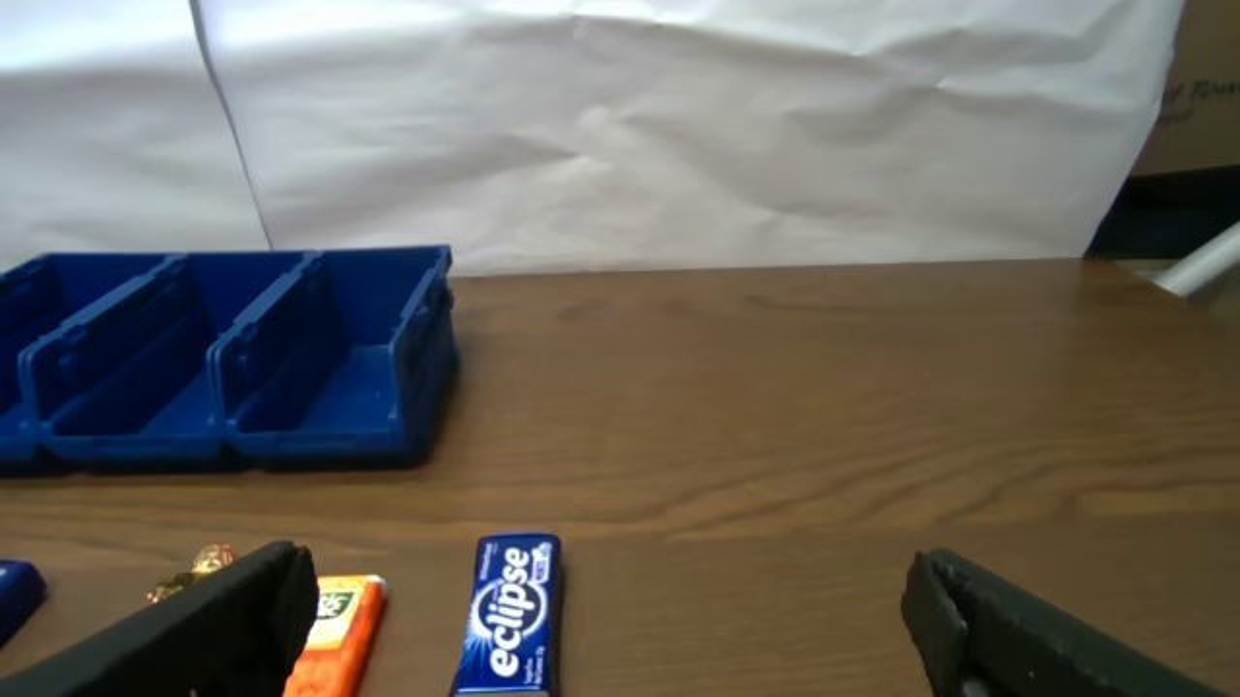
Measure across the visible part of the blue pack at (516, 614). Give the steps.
Physical size ≈ 3.7 cm
Edge pixels: (469, 612), (558, 616)
Apparent size = √((558 − 469)² + (616 − 612)²) = 89 px
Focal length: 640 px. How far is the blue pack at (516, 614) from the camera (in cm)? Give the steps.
Distance from the camera = focal length × physical size / apparent size = 640 × 3.7 / 89 = 26.6 cm
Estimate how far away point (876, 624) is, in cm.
28.2
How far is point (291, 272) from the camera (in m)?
0.43
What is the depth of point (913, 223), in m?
0.62
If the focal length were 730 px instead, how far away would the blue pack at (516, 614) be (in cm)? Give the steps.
Distance from the camera = focal length × physical size / apparent size = 730 × 3.7 / 89 = 30.3 cm
